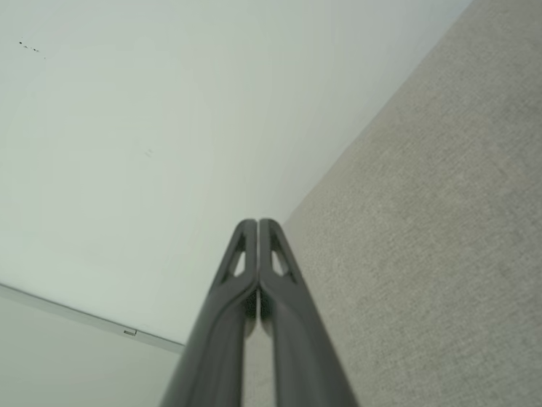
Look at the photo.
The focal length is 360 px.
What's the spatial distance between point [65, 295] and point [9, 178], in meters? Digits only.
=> 0.410
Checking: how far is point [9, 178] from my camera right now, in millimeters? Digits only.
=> 753
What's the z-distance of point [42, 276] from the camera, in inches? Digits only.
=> 37.4
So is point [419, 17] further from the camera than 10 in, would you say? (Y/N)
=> Y
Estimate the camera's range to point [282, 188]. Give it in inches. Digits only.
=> 28.8
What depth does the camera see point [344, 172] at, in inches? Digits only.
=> 17.0
